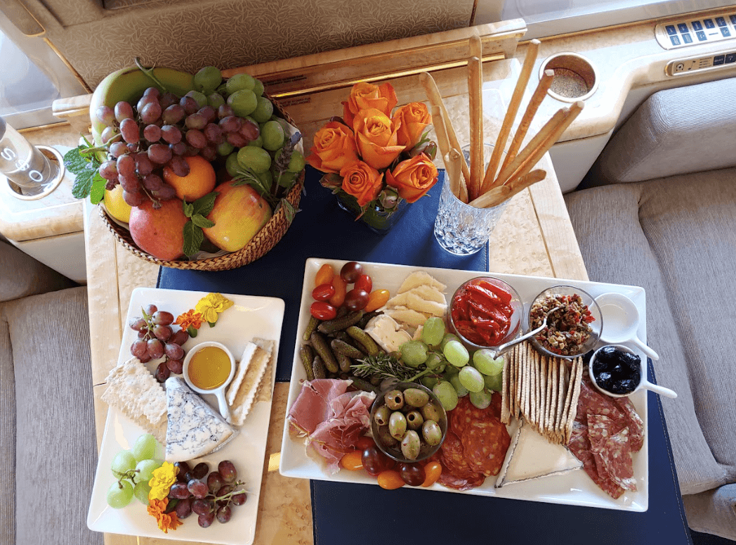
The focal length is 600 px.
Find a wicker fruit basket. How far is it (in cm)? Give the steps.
Pixel: (227, 259)
Edges: (142, 259), (298, 205)
Size in the image = √((298 − 142)² + (259 − 205)²) = 165 px
Physical size ≈ 16.6 cm
Depth = focal length × physical size ÷ size in the image = 600 × 16.6 ÷ 165 = 60.4 cm
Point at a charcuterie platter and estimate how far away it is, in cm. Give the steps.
Pixel: (527, 435)
Edges: (297, 347), (647, 450)
Size in the image = √((647 − 297)² + (450 − 347)²) = 365 px
Physical size ≈ 36.4 cm
Depth = focal length × physical size ÷ size in the image = 600 × 36.4 ÷ 365 = 59.8 cm
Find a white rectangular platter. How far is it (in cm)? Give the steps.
Pixel: (524, 491)
Edges: (297, 341), (647, 447)
Size in the image = √((647 − 297)² + (447 − 341)²) = 366 px
Physical size ≈ 36.4 cm
Depth = focal length × physical size ÷ size in the image = 600 × 36.4 ÷ 366 = 59.7 cm
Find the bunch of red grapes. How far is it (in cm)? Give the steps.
Pixel: (164, 141)
Edges: (100, 167), (251, 119)
Size in the image = √((251 − 100)² + (167 − 119)²) = 158 px
Physical size ≈ 14.3 cm
Depth = focal length × physical size ÷ size in the image = 600 × 14.3 ÷ 158 = 54.3 cm
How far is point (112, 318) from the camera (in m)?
0.671
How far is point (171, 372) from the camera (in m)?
0.635
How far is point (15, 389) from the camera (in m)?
0.810
